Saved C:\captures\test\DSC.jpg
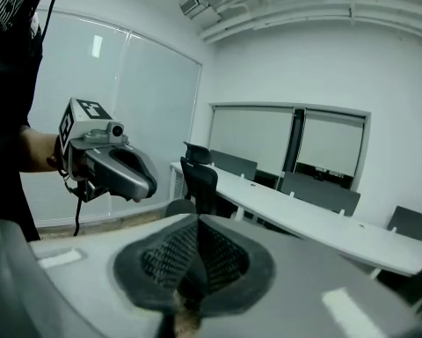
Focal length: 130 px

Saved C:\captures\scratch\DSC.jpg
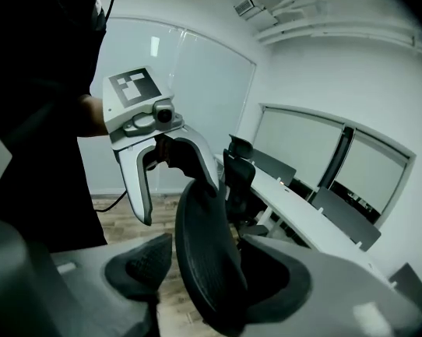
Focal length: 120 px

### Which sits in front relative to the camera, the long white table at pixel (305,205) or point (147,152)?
point (147,152)

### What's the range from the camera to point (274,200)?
1.02 m

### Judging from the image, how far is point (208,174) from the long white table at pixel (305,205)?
1.46 m

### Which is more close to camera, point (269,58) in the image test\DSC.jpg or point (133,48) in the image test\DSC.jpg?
point (133,48) in the image test\DSC.jpg

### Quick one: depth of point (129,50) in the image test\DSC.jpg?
0.99 m

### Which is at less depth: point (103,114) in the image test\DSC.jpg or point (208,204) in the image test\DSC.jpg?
point (103,114) in the image test\DSC.jpg

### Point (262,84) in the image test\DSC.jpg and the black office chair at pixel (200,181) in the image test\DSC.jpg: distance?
1.52 m

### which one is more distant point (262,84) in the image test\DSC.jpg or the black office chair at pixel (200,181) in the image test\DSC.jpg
point (262,84) in the image test\DSC.jpg

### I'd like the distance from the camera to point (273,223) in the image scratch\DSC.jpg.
1.64 m

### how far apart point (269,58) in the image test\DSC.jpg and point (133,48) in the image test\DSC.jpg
1.81 m

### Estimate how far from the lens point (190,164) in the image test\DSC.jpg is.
1.22 m

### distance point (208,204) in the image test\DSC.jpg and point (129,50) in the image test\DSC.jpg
1.98 m

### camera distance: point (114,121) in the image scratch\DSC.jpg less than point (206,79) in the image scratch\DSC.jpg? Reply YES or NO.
YES

